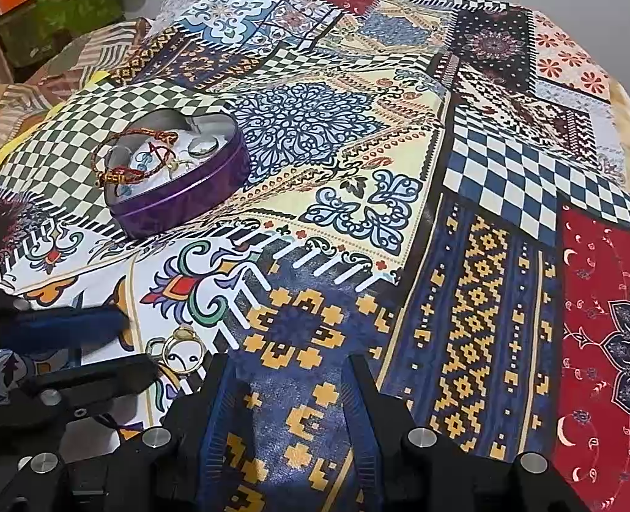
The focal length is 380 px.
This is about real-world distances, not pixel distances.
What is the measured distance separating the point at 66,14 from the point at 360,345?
1.67 m

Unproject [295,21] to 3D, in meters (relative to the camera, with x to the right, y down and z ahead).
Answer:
(-0.022, -0.340, 0.470)

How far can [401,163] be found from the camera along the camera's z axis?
20.4cm

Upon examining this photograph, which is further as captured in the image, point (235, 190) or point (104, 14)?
point (104, 14)

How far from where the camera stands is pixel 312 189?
19.8 centimetres

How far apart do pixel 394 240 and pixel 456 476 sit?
12.8 centimetres

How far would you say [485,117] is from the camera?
30.4 centimetres

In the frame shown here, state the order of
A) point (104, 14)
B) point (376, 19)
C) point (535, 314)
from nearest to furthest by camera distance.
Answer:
point (535, 314) < point (376, 19) < point (104, 14)

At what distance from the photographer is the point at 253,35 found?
45.2 centimetres

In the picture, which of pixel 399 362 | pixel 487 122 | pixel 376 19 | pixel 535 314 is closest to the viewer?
pixel 399 362

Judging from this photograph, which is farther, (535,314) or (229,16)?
(229,16)

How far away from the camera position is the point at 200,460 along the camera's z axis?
0.232 ft

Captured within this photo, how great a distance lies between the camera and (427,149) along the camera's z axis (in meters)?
0.21

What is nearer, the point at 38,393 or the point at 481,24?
the point at 38,393

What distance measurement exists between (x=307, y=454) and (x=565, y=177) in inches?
10.11

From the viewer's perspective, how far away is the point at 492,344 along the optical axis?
0.16 m

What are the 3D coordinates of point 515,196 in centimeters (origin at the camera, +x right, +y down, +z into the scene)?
(12.5, -3.8, 21.0)

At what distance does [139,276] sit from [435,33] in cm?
60.5

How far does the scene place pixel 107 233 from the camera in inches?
9.24

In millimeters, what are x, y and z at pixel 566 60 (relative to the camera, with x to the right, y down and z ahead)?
(397, -305, 432)

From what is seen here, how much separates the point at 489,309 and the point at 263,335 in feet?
0.36

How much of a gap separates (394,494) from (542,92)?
22.11 inches

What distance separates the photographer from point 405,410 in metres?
0.09
